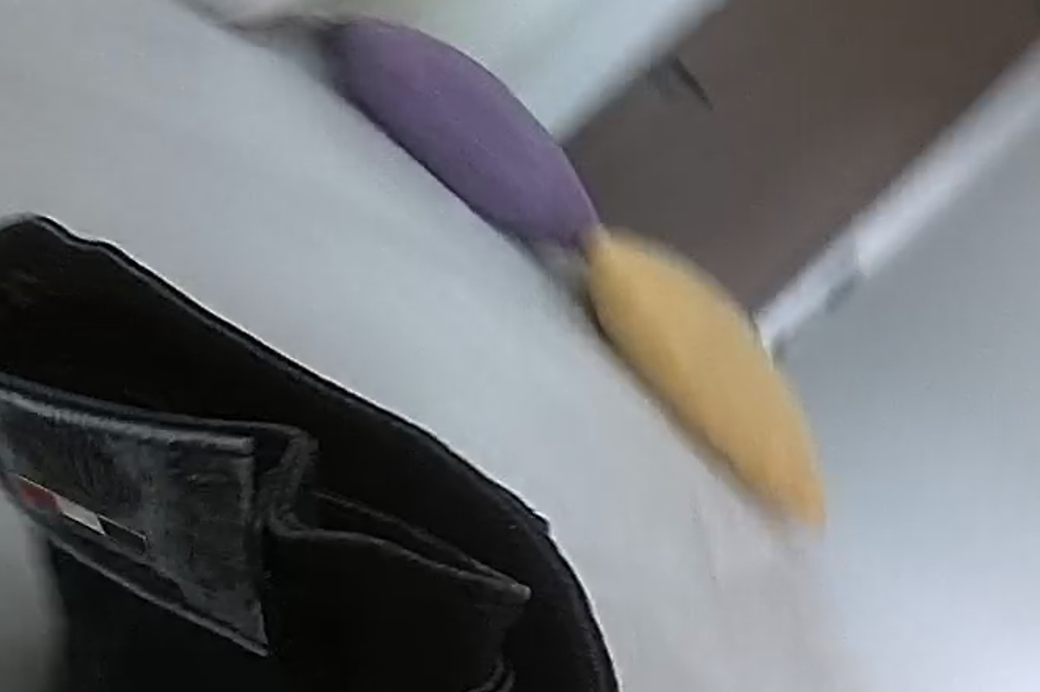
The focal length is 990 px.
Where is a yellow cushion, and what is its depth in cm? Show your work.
Pixel: (671, 322)
Opposite edges: (595, 231), (824, 498)
Apparent size = sqrt((824 - 595)**2 + (498 - 231)**2) = 352 px
Real size ~ 45.6 cm
Depth = focal length * real size / apparent size = 990 * 45.6 / 352 = 128.2 cm
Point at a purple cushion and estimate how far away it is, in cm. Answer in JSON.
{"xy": [453, 118], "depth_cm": 116.9}
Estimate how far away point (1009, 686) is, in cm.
185.9
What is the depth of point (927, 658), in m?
2.089
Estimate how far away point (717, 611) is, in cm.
81.3
